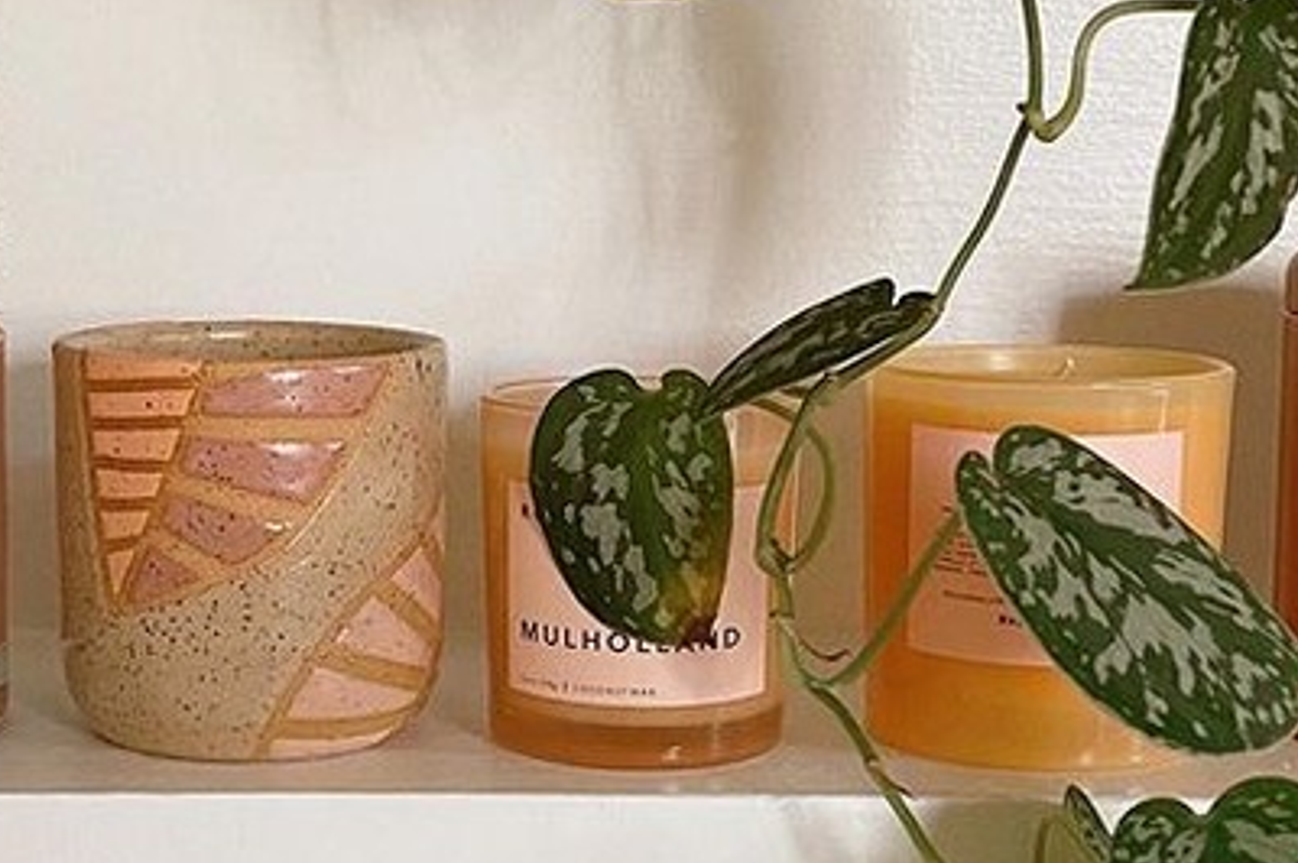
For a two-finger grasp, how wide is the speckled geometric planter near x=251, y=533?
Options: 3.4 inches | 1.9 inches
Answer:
3.4 inches
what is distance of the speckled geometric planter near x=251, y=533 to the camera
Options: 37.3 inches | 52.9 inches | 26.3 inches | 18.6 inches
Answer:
37.3 inches
